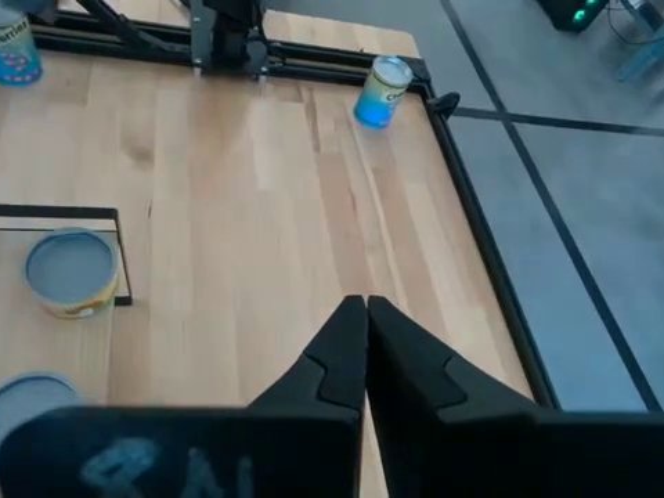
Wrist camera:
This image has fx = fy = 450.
the point at (8,126) distance to camera ... 22.4 inches
the point at (599,343) depth value ... 74.3 inches
which nearer the point at (338,228) vs the point at (94,256) ... The point at (94,256)
farther from lens, the point at (295,122) or the point at (139,288) ... The point at (295,122)
depth to the point at (32,390) ... 11.1 inches
spatial distance the point at (295,122) to the point at (139,288) ... 14.6 inches
